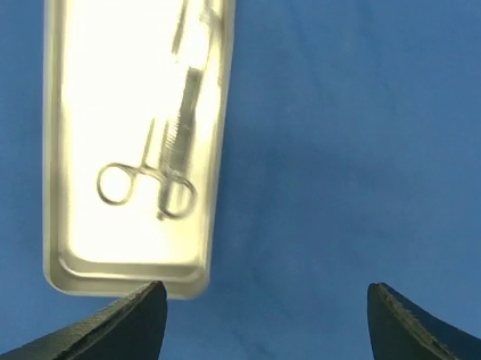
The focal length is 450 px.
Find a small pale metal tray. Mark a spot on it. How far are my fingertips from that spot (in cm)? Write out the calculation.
Where the fingertips would meet: at (268, 290), depth ≈ 14.9 cm
Small pale metal tray: at (140, 32), depth ≈ 24.5 cm
Forward = object depth - fingertip depth = 24.5 - 14.9 = 9.6 cm
Right of the fingertips ≈ -7.4 cm
Down from the fingertips ≈ -13.1 cm
Distance = √(forward² + right² + down²) = √(9.6² + (-7.4)² + (-13.1)²) = 17.8 cm
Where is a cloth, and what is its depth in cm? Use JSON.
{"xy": [438, 128], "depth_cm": 29.7}
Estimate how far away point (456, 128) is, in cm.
30.0
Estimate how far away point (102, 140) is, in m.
0.25
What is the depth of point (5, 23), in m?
0.23
